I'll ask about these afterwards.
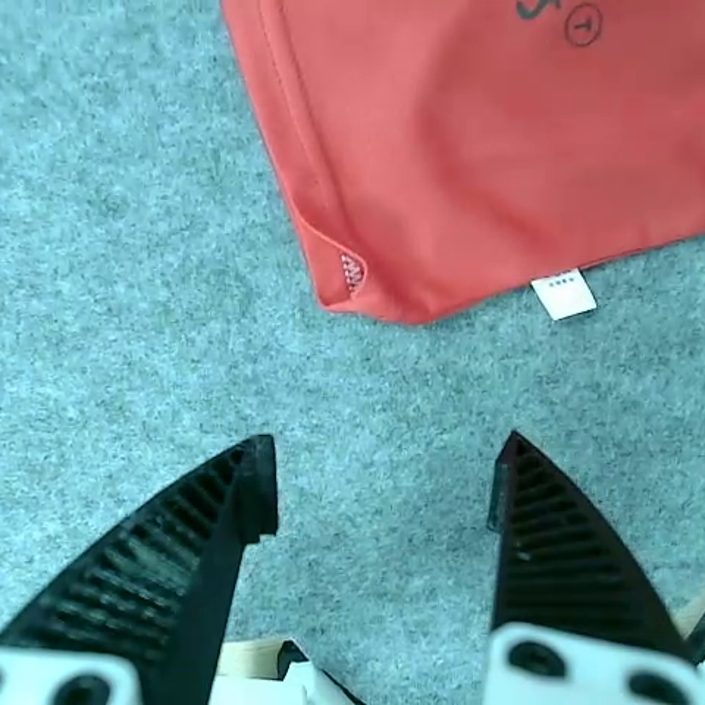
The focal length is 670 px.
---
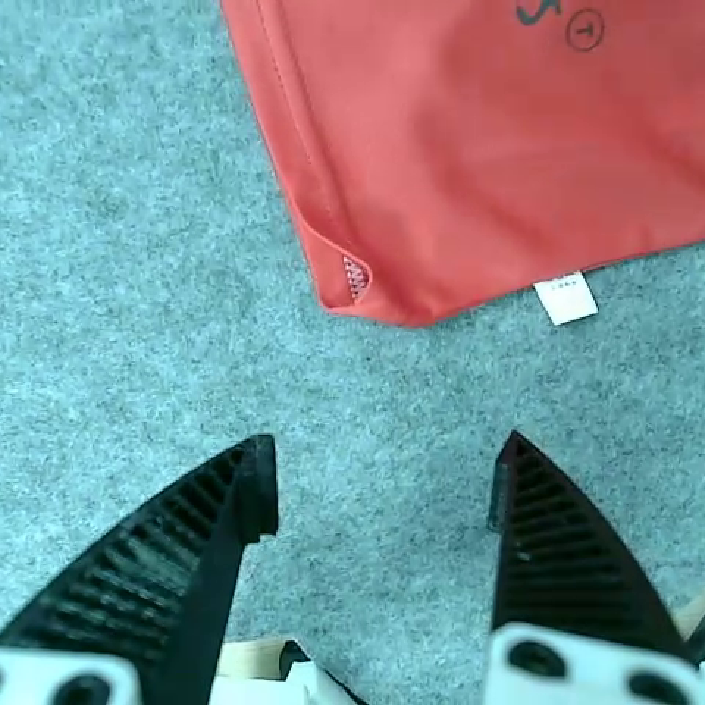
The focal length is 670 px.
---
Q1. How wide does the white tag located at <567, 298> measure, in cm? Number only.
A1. 1.6

